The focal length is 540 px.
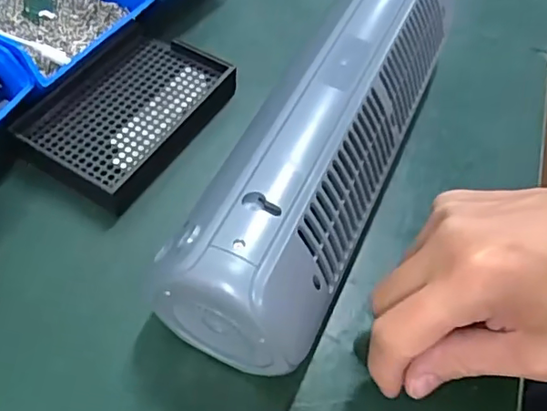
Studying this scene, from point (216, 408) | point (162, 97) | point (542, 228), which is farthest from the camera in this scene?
point (162, 97)

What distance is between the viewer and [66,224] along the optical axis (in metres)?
0.32

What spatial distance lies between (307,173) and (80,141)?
0.17 m

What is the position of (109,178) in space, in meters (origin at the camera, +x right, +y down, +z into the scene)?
(-0.102, -0.017, 0.327)

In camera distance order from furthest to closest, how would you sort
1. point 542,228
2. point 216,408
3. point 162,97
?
point 162,97 → point 216,408 → point 542,228

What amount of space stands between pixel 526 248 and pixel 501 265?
1.5cm

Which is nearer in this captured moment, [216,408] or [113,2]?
[216,408]

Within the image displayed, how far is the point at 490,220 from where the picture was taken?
25.3 cm

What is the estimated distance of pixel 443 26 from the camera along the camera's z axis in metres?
0.40

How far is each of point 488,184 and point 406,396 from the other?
0.17 metres

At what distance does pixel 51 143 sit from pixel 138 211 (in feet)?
0.24

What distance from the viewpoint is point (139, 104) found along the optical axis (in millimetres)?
366

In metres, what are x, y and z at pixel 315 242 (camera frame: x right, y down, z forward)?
(0.019, 0.017, 0.257)

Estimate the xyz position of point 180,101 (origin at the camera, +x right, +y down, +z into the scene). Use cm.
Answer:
(-6.5, -7.2, 37.1)

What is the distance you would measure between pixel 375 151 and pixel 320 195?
6.3 centimetres

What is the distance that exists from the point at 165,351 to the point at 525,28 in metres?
0.41

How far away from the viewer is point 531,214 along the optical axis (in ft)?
0.84

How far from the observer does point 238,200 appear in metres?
0.24

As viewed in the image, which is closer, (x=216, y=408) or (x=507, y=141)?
(x=216, y=408)

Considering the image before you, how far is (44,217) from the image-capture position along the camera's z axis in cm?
32.1

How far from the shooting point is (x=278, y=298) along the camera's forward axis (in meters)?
0.24

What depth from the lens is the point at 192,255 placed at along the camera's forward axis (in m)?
0.23
